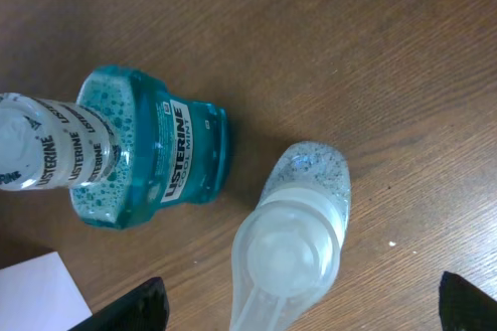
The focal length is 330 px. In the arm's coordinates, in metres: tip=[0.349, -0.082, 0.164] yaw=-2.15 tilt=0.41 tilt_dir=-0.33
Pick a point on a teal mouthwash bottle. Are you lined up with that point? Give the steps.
Teal mouthwash bottle: at (129, 146)
Where the gripper would land: (292, 287)
Error right in the picture ≈ -0.074 m
Error up in the picture ≈ 0.046 m
Picture right, in the arm's axes = (cos(yaw), sin(yaw)) = (cos(-2.15), sin(-2.15)) = (-0.547, -0.837)
Picture up, in the arm's axes = (-sin(yaw), cos(yaw)) = (0.837, -0.547)
Move = error right × picture right + error up × picture up = -0.074 × (-0.547, -0.837) + 0.046 × (0.837, -0.547) = (0.079, 0.037) m
Target = tip + move = (0.349, -0.082) + (0.079, 0.037) = (0.428, -0.045) m
Distance to move = √(0.079² + 0.037²) = 0.087 m
Lined up (within 0.02 m)? 0.087 ≥ 0.02, so no
